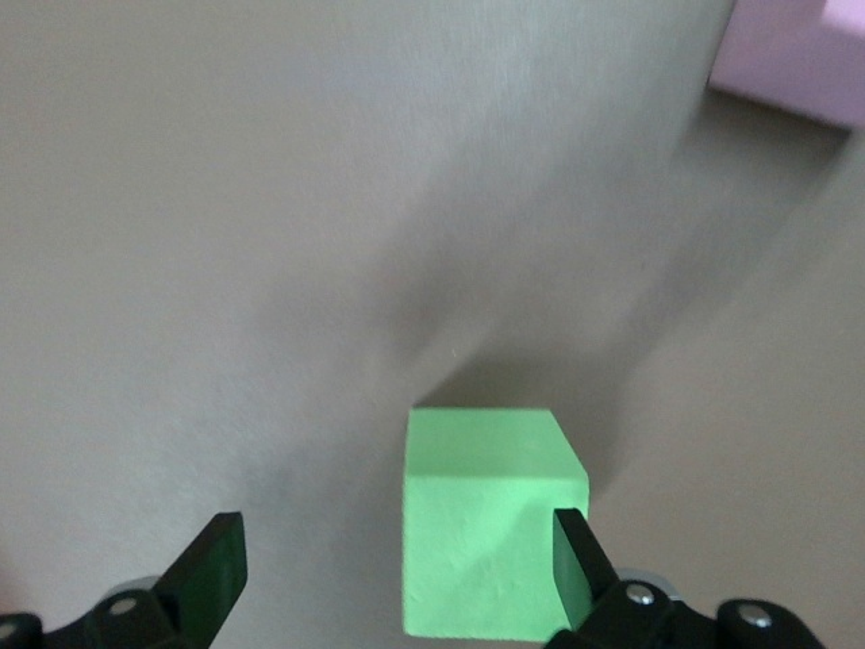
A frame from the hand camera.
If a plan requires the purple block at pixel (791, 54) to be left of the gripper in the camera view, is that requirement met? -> no
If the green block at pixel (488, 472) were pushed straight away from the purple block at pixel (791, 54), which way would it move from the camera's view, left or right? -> left
